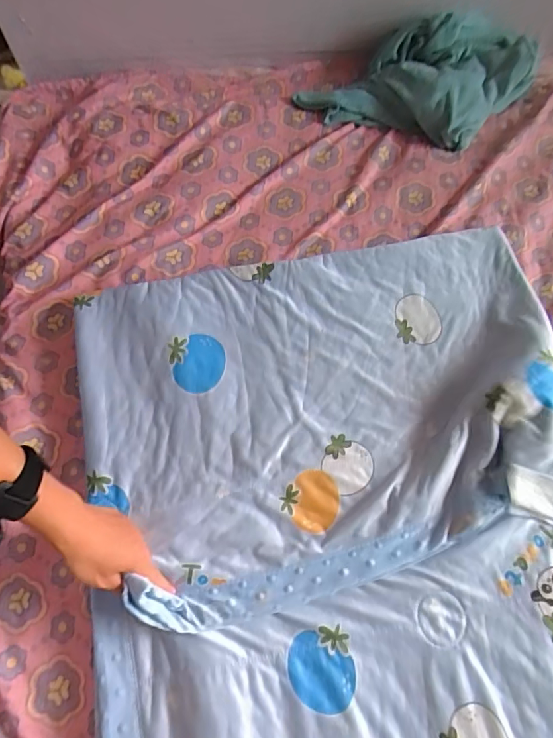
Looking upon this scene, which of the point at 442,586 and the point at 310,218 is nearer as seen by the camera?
the point at 442,586

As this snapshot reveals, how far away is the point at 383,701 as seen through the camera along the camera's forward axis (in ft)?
1.66

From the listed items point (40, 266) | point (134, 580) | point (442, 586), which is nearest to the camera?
point (134, 580)

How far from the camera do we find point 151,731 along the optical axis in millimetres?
483

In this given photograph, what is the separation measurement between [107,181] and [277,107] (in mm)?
286

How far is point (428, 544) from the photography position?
21.59 inches

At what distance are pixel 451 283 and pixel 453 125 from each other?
0.806ft

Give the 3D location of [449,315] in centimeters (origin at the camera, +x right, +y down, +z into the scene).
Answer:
(23.0, -7.2, 63.8)

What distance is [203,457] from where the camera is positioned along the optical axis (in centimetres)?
56.5

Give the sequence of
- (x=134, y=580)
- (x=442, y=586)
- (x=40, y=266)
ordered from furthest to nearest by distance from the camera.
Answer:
(x=40, y=266) > (x=442, y=586) > (x=134, y=580)

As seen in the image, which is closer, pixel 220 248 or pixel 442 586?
pixel 442 586

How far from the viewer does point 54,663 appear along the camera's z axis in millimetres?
526

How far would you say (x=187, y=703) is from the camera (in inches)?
19.28

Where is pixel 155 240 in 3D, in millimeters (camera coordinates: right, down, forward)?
(-172, -183, 682)

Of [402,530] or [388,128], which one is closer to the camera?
[402,530]

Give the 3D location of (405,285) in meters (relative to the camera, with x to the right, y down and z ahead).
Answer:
(0.176, -0.113, 0.653)

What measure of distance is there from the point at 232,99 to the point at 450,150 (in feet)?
1.19

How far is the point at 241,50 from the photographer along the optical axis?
802mm

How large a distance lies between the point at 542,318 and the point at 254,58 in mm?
634

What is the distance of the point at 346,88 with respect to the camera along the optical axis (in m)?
0.73

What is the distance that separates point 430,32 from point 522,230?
31.5cm

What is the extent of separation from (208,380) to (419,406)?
0.26m

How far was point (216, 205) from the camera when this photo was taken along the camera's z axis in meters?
0.70
